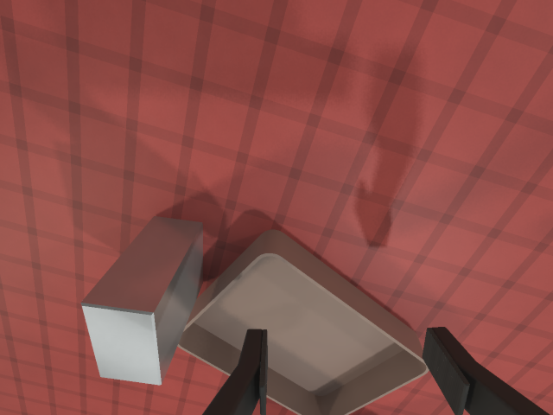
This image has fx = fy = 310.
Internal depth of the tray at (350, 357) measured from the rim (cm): 2
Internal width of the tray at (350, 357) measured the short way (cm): 10
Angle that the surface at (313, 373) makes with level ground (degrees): 0
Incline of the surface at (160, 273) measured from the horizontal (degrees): 90
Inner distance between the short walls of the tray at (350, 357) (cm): 13
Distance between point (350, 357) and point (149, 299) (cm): 16
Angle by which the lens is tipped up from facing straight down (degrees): 28
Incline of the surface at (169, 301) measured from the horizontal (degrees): 90
